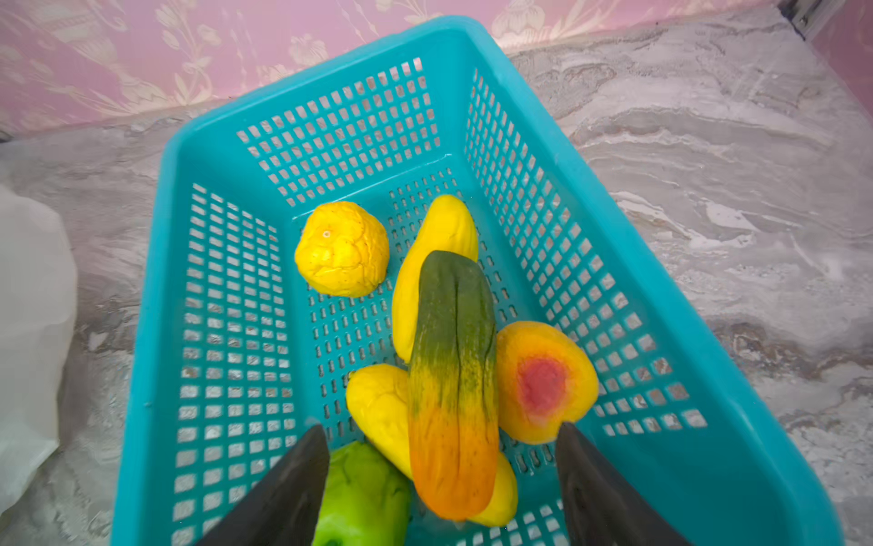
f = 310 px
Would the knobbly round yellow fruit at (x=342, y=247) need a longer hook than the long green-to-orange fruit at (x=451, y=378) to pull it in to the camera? Yes.
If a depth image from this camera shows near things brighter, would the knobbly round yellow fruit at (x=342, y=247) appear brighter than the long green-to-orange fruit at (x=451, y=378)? No.
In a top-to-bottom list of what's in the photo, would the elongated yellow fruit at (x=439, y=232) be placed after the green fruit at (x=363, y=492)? No.
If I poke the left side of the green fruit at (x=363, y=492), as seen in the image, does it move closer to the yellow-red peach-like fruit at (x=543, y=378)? Yes.
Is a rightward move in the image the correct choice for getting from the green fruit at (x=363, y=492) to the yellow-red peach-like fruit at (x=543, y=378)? Yes.
